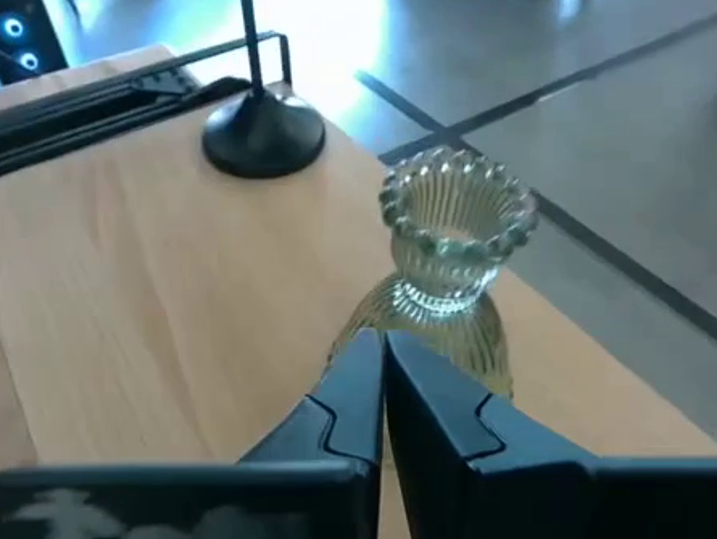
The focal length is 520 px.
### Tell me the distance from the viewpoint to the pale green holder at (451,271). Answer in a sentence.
I'd estimate 0.13 meters.

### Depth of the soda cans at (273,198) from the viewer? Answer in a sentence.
I can't tell, because I don't see any soda cans.

